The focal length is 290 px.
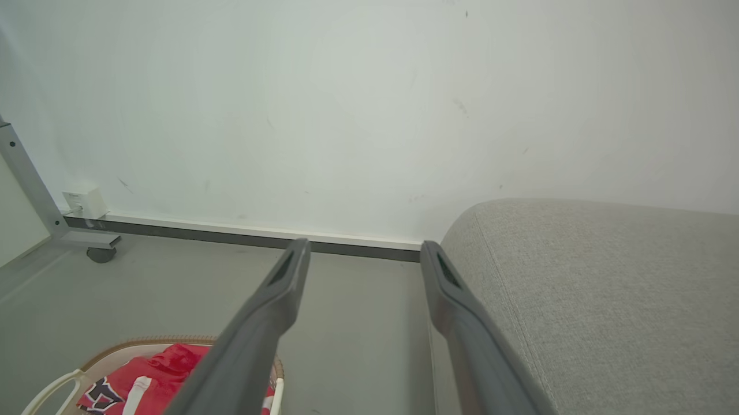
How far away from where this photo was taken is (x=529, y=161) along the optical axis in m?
0.623

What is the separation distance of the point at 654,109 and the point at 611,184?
0.168 m

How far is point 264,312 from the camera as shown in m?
0.077

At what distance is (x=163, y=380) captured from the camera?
38.8 cm

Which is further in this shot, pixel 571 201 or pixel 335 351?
pixel 335 351

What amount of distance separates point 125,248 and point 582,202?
113.6cm

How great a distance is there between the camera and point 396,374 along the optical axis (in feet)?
1.781

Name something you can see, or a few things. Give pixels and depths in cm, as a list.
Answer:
- seat (607, 288): 25.5 cm
- basket (133, 343): 41.5 cm

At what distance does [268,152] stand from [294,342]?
0.446 m

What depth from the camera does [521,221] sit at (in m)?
0.371

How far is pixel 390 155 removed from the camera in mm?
654

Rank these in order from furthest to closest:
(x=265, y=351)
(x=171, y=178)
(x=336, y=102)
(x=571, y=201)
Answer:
(x=171, y=178) → (x=336, y=102) → (x=571, y=201) → (x=265, y=351)

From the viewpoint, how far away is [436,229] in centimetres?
75.0

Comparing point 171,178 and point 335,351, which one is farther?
point 171,178

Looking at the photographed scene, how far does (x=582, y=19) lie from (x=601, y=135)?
0.758 feet

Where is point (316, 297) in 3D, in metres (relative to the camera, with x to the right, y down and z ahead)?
(-0.128, 0.167, 0.703)

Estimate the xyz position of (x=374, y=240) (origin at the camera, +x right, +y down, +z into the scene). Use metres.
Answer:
(0.019, 0.029, 0.785)

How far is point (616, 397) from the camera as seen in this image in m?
0.184
